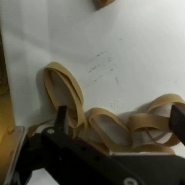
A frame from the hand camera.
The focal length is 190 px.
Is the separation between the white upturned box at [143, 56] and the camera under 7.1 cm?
No.
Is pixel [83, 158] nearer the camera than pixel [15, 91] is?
Yes.
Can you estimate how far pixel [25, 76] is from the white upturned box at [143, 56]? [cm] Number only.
11
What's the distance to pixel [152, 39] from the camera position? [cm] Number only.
16
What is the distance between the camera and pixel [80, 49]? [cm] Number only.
16
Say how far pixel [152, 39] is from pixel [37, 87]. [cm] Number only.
11
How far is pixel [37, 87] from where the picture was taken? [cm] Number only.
18
